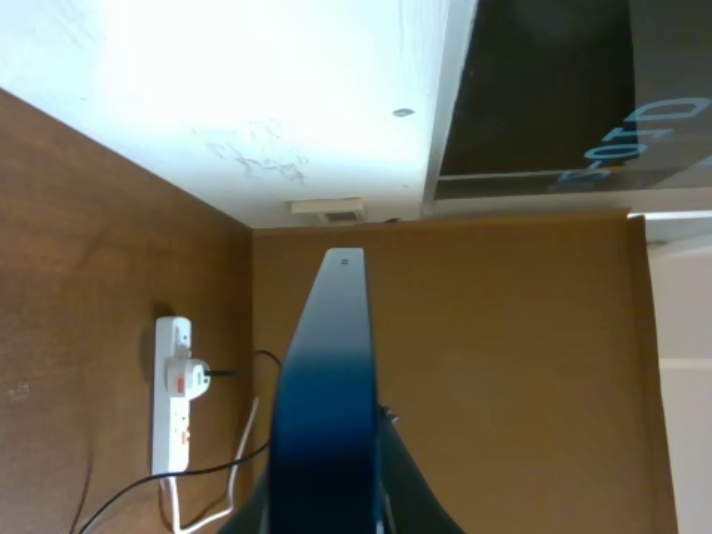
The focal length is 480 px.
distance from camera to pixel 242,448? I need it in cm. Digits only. 93.5
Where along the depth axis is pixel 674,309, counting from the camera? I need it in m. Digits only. 1.247
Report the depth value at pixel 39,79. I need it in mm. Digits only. 383
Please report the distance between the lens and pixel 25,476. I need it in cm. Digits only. 40.3
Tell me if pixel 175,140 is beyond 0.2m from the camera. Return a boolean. True
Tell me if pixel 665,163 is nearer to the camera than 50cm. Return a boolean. False
